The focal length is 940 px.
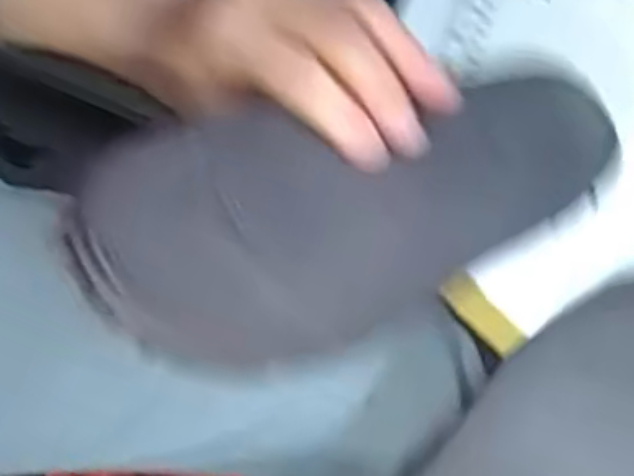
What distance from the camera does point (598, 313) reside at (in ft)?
1.457

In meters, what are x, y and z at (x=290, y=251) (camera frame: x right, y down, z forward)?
(-0.010, 0.005, 0.360)

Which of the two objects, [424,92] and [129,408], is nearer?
[424,92]

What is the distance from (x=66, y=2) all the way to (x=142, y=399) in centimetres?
24.8

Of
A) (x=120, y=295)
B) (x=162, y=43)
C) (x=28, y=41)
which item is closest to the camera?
(x=120, y=295)

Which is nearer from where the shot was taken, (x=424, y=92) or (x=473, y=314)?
(x=424, y=92)

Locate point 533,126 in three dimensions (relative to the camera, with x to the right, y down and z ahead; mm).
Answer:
(95, -49, 423)

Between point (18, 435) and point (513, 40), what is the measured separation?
1.223 ft

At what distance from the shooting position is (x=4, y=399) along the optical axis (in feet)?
1.787

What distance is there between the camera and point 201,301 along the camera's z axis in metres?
0.338

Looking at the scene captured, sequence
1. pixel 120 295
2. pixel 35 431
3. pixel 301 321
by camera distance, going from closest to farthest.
pixel 120 295 < pixel 301 321 < pixel 35 431

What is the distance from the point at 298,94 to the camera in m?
0.369

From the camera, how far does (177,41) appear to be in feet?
1.264

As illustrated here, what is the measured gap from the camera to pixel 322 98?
37.2 centimetres

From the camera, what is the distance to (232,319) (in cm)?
34.1

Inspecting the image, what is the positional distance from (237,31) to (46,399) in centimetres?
28.6

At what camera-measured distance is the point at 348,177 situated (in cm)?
37.7

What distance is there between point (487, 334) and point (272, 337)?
173 millimetres

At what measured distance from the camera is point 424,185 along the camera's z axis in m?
0.389

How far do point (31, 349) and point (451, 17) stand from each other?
313 millimetres

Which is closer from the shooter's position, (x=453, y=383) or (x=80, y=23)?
(x=80, y=23)

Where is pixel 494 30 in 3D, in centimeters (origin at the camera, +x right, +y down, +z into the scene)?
(10.1, -11.9, 54.9)

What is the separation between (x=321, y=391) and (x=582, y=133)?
23.0 centimetres
